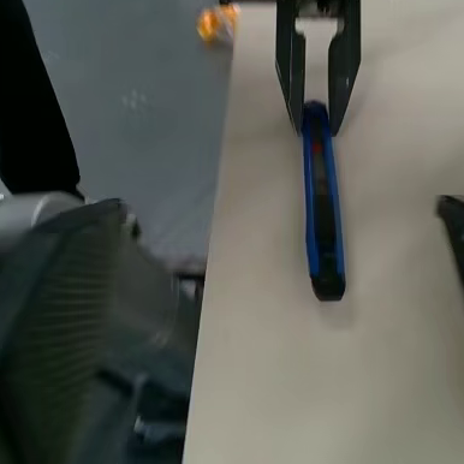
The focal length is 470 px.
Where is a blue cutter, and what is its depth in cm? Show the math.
Position in the image: (321, 188)
Edges: (306, 202), (338, 199)
Span in pixels = sqrt((338 - 306)^2 + (202 - 199)^2) = 32 px
True span ≈ 1.4 cm
Distance = focal length * true span / span in pixels = 470 * 1.4 / 32 = 20.6 cm
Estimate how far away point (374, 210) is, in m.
0.221
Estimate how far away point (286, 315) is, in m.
0.191
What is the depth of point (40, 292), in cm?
6.2
